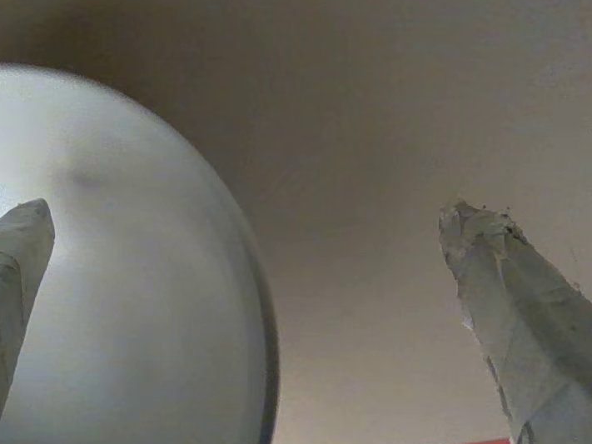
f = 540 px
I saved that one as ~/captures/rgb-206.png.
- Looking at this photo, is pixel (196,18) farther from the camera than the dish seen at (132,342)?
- Yep.
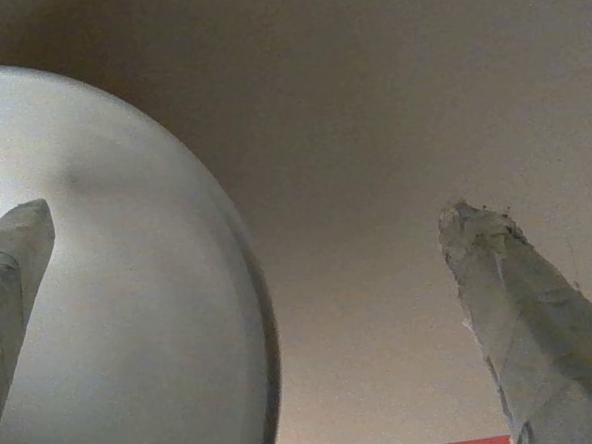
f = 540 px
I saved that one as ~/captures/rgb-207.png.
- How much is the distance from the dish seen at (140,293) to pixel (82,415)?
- 1.5 inches.
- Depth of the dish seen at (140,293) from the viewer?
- 5.6 inches.
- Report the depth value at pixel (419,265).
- 6.5 inches.
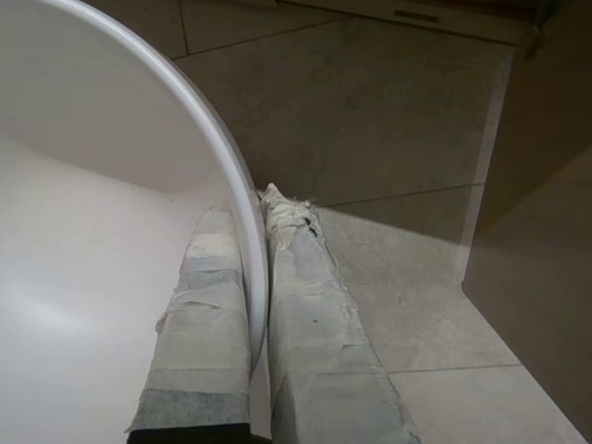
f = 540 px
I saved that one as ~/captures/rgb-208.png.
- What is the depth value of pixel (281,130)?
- 41.5 inches.
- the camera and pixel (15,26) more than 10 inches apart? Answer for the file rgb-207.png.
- Nope.
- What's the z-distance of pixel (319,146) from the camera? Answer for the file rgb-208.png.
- 41.3 inches.
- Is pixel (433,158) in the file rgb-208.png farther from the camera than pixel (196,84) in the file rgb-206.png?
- Yep.
